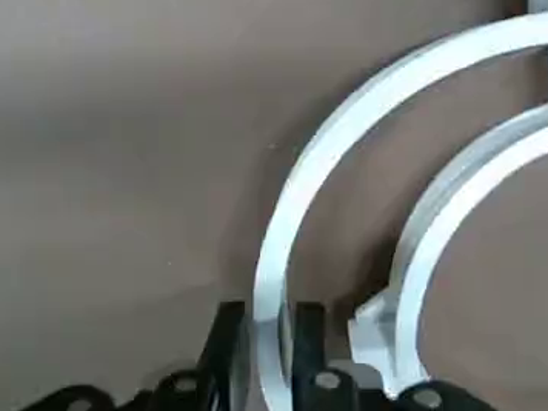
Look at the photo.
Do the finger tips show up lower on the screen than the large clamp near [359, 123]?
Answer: Yes.
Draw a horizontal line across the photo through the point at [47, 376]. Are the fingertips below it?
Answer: No.
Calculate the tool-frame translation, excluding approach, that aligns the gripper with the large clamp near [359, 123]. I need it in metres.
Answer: Adjust 0.021 meters right and 0.054 meters up.
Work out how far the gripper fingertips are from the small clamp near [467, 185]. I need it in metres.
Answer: Estimated at 0.062 meters.
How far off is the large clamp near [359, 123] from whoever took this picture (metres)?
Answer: About 0.148 meters.
